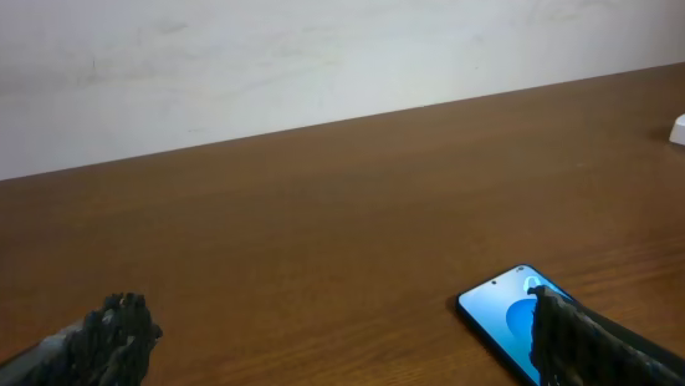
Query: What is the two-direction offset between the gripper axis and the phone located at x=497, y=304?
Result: 11.4 cm to the right; 14.6 cm down
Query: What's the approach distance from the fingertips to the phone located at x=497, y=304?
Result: 15.4 cm
